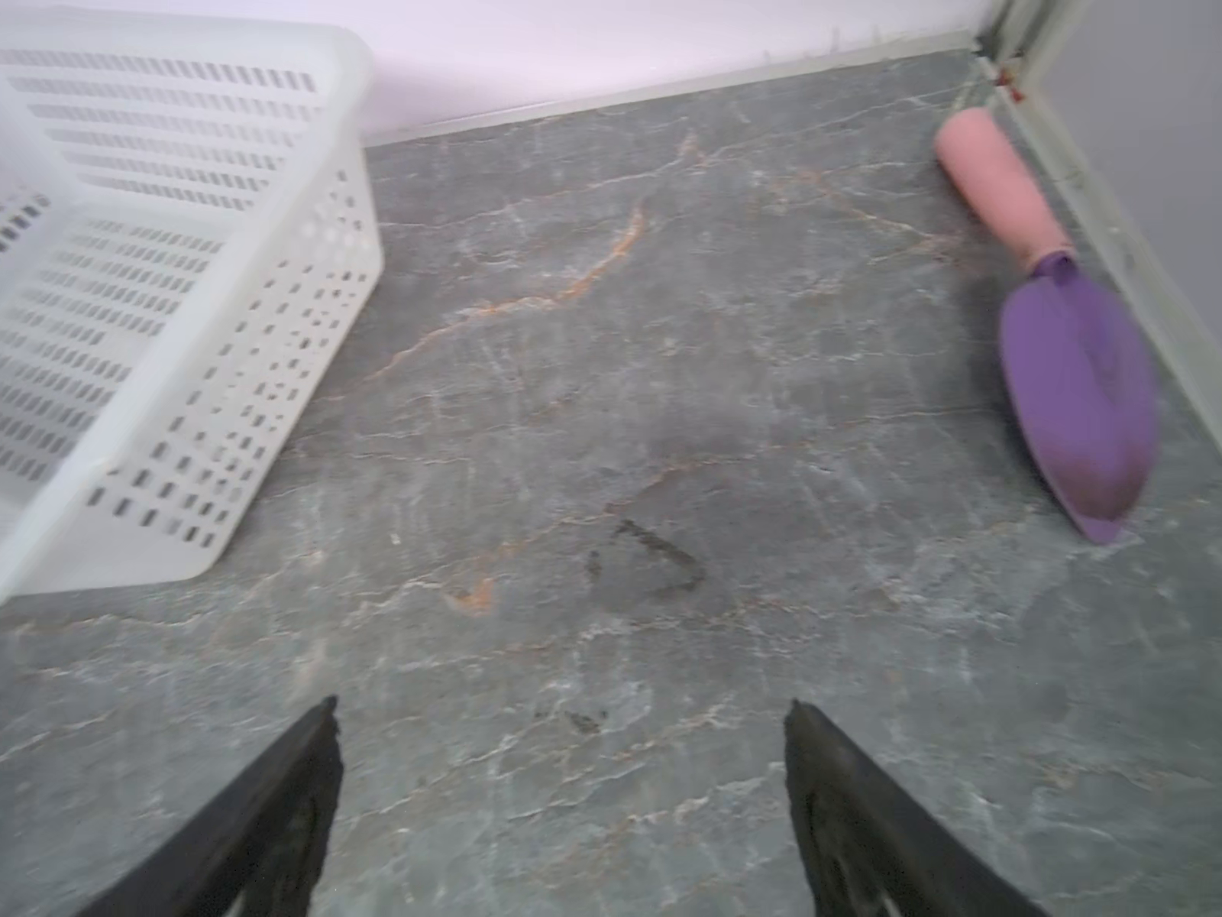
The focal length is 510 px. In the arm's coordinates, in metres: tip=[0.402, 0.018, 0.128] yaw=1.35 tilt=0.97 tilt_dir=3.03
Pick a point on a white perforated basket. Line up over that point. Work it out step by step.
White perforated basket: pixel (56, 319)
Spot straight below the gripper: (599, 746)
Error right in the picture ≈ -0.360 m
Error up in the picture ≈ 0.234 m
Picture right, in the arm's axes = (cos(yaw), sin(yaw)) = (cos(1.35), sin(1.35)) = (0.219, 0.976)
Picture up, in the arm's axes = (-sin(yaw), cos(yaw)) = (-0.976, 0.219)
Move = error right × picture right + error up × picture up = -0.360 × (0.219, 0.976) + 0.234 × (-0.976, 0.219) = (-0.307, -0.300) m
Goal = tip + move = (0.402, 0.018) + (-0.307, -0.300) = (0.095, -0.282) m
Distance to move = √((-0.307)² + (-0.300)²) = 0.429 m
Already lined up (within 0.02 m)? 0.429 ≥ 0.02, so no
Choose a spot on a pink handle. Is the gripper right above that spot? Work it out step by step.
Pink handle: pixel (1002, 181)
Spot straight below the gripper: (599, 746)
Error right in the picture ≈ 0.203 m
Error up in the picture ≈ 0.225 m
Picture right, in the arm's axes = (cos(yaw), sin(yaw)) = (cos(1.35), sin(1.35)) = (0.219, 0.976)
Picture up, in the arm's axes = (-sin(yaw), cos(yaw)) = (-0.976, 0.219)
Move = error right × picture right + error up × picture up = 0.203 × (0.219, 0.976) + 0.225 × (-0.976, 0.219) = (-0.175, 0.247) m
Goal = tip + move = (0.402, 0.018) + (-0.175, 0.247) = (0.227, 0.265) m
Distance to move = √((-0.175)² + 0.247²) = 0.303 m
Lined up (within 0.02 m)? 0.303 ≥ 0.02, so no
